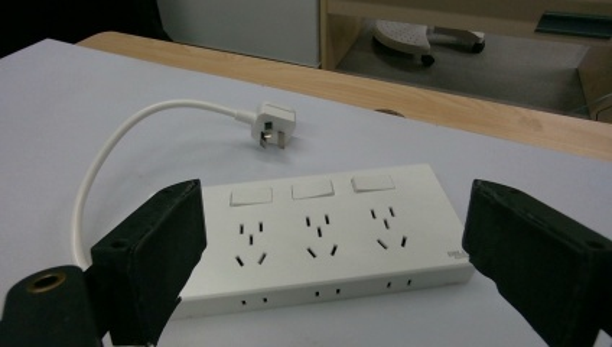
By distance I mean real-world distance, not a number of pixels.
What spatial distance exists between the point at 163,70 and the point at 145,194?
226 millimetres

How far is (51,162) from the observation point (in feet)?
0.97

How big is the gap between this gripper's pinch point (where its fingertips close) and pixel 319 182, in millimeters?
118

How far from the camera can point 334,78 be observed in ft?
1.40

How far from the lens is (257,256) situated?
0.19 m

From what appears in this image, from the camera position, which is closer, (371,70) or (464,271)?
(464,271)

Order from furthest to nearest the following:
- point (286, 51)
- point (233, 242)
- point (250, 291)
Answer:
1. point (286, 51)
2. point (233, 242)
3. point (250, 291)

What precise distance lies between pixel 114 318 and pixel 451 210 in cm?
20.1

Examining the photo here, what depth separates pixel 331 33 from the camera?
149.5 cm

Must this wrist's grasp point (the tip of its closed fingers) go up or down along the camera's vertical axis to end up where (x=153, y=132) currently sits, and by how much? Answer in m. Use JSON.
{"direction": "up", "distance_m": 0.049}

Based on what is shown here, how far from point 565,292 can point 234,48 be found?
178.0 cm

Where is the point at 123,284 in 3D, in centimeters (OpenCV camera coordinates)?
(-3.6, 2.2, 6.1)

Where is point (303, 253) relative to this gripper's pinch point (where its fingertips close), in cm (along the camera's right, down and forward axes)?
(-1.0, 4.3, 8.0)

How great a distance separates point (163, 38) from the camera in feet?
4.57

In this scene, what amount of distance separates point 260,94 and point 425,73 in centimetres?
151.9

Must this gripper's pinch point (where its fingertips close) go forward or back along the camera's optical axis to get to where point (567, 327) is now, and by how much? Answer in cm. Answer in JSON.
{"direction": "back", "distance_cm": 4.8}

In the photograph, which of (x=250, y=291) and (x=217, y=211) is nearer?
(x=250, y=291)

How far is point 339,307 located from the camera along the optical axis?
0.631 feet

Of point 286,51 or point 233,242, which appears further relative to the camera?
point 286,51

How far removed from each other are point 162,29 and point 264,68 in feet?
3.91

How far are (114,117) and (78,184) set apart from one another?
10.0 cm

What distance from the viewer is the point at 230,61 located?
1.550 feet

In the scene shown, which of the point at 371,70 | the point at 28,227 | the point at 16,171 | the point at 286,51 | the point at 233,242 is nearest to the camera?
the point at 233,242

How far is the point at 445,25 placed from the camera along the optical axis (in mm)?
1258

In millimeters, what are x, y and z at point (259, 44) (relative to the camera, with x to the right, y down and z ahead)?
(-234, -651, 1581)

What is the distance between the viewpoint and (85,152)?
0.30 m

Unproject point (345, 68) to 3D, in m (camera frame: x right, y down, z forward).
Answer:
(0.220, -0.571, 1.715)
